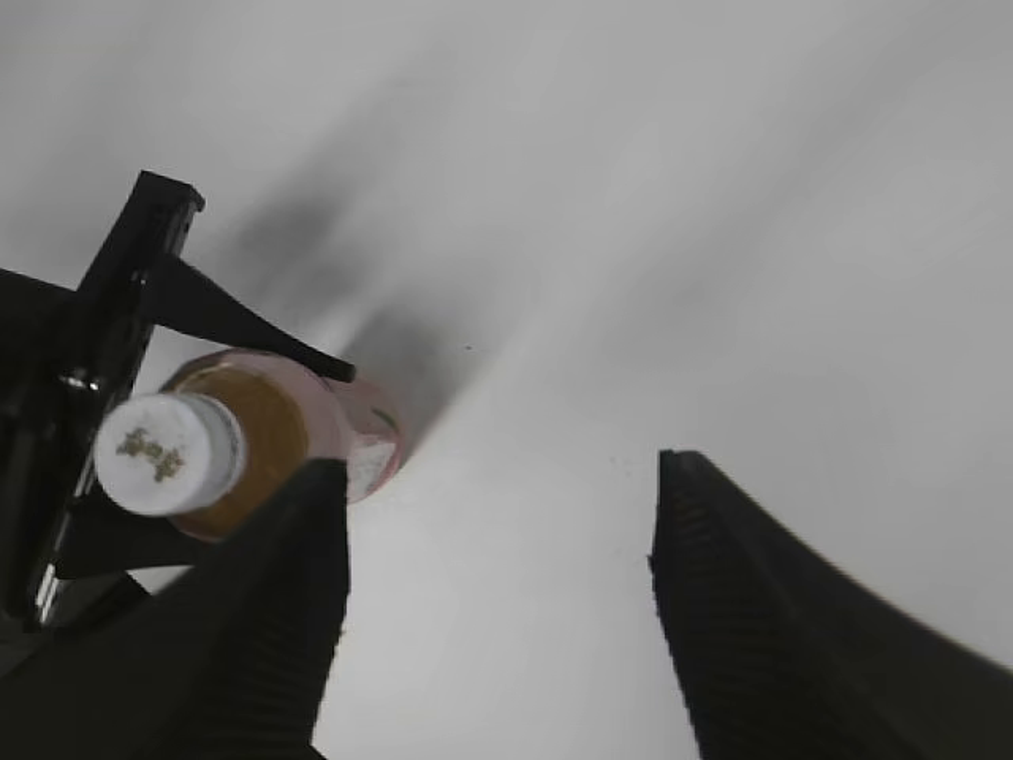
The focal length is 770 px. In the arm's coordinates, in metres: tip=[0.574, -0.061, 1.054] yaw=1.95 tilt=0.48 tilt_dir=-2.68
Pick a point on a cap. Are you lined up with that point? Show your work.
Cap: pixel (166, 453)
Where the gripper would land: (515, 429)
Offset right in the image ≈ -0.080 m
Offset up in the image ≈ 0.005 m (as if seen from straight overhead; perspective puts the point's pixel below the landing spot)
Image right, in the arm's axes = (cos(yaw), sin(yaw)) = (cos(1.95), sin(1.95)) = (-0.370, 0.929)
Image up, in the arm's axes = (-sin(yaw), cos(yaw)) = (-0.929, -0.370)
Move = offset right × image right + offset up × image up = -0.080 × (-0.370, 0.929) + 0.005 × (-0.929, -0.370) = (0.025, -0.076) m
New position = tip + move = (0.574, -0.061) + (0.025, -0.076) = (0.599, -0.137) m
Length of the move = √(0.025² + (-0.076)²) = 0.080 m
Lined up (within 0.02 m)? 0.080 ≥ 0.02, so no
